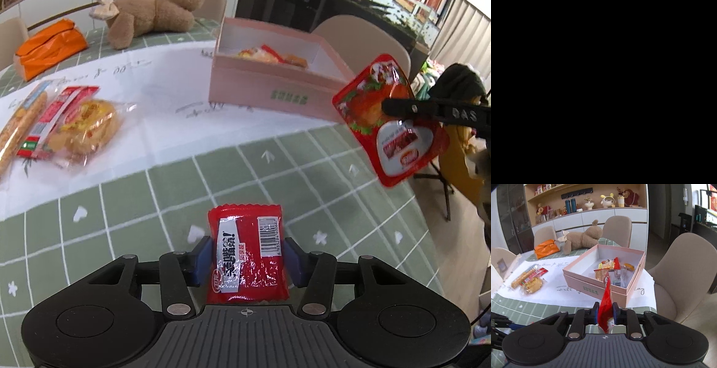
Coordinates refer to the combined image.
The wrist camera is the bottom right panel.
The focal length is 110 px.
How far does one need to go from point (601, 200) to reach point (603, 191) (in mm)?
166

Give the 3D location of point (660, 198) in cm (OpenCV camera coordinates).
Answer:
(148.6, -216.5, 189.7)

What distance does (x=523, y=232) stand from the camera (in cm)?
118.7

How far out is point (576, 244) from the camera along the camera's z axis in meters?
0.517

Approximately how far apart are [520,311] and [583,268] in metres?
0.277

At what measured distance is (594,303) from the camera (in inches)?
10.64

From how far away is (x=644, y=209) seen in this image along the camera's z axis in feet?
3.323

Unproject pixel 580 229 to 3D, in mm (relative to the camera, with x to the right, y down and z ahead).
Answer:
(-318, -649, 1225)

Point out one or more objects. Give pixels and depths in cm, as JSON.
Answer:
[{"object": "orange bag", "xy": [546, 250], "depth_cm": 53.9}, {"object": "open pink box", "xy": [589, 287], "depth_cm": 26.0}, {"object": "plush bear", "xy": [582, 239], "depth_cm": 51.3}]

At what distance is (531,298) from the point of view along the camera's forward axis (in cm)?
29.9

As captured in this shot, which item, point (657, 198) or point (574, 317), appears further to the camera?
point (657, 198)

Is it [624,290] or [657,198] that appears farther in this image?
[657,198]

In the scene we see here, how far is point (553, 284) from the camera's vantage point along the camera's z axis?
0.347 metres

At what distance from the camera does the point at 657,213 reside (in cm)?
235.4

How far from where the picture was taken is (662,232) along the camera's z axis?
8.052 ft

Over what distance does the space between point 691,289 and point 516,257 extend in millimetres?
1263

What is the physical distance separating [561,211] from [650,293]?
1.641 metres

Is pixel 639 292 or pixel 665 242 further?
pixel 665 242
